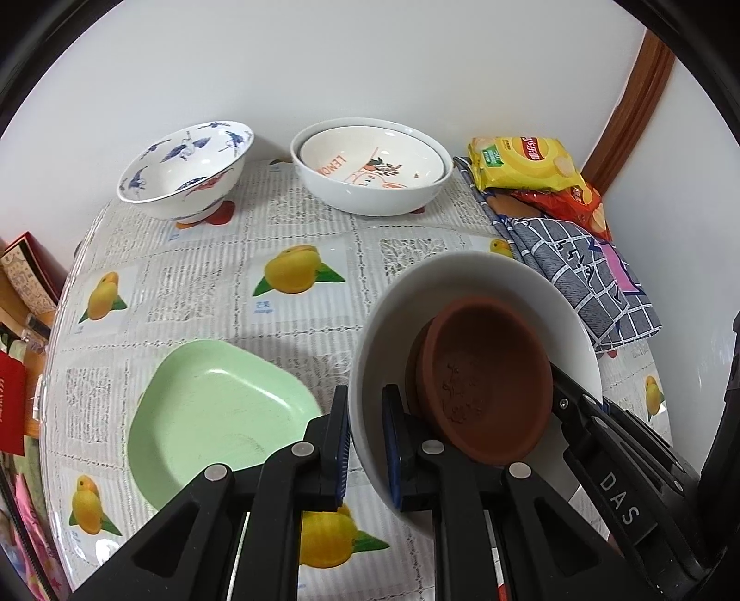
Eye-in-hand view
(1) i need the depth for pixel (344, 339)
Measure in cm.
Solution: Roughly 24.8 centimeters.
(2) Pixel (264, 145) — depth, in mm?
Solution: Roughly 349 millimeters from the viewpoint.
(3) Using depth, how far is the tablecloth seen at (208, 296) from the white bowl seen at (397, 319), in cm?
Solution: My estimate is 21.5 centimeters.
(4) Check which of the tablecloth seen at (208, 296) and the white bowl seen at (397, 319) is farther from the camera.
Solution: I think the tablecloth.
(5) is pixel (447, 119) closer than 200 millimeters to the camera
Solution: no
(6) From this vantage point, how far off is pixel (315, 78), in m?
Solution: That's 0.275 meters.
